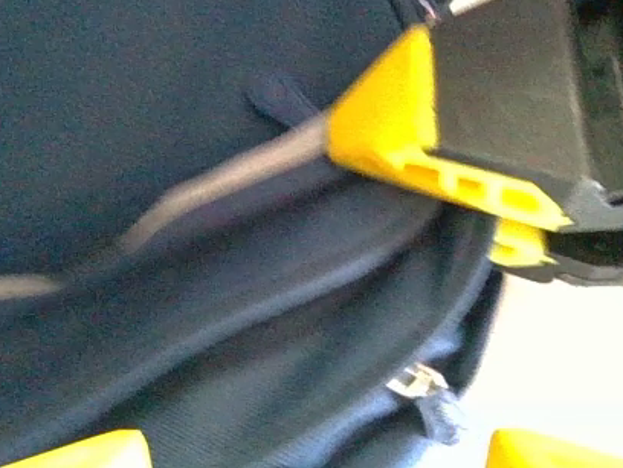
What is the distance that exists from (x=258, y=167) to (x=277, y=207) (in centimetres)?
1.3

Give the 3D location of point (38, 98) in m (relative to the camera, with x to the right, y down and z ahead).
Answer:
(-0.087, -0.043, 0.190)

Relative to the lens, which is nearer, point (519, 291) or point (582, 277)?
point (582, 277)

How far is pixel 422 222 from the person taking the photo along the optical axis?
16.1 centimetres

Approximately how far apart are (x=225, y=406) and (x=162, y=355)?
0.022 m

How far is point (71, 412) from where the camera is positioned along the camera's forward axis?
142 mm

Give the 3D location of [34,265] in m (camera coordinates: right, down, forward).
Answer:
(-0.083, 0.009, 0.178)

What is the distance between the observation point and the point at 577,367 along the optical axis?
13.82 inches

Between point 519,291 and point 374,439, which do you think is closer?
point 374,439

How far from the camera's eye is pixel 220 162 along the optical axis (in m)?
0.184

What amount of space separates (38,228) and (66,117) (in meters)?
0.037

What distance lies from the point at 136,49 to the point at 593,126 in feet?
0.458

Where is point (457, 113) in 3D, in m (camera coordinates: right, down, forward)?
(0.034, -0.028, 0.139)

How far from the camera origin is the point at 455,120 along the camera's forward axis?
0.138m

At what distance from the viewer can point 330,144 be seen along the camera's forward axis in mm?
167

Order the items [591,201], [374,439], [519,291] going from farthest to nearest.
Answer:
[519,291] > [374,439] > [591,201]

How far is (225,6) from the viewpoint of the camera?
0.663 ft

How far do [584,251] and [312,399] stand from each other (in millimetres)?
83

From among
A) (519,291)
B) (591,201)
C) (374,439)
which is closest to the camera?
(591,201)

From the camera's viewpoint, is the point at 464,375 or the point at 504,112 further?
the point at 464,375

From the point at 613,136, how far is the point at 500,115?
25 mm

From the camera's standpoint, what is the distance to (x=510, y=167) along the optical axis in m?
0.133

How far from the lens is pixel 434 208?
162 mm
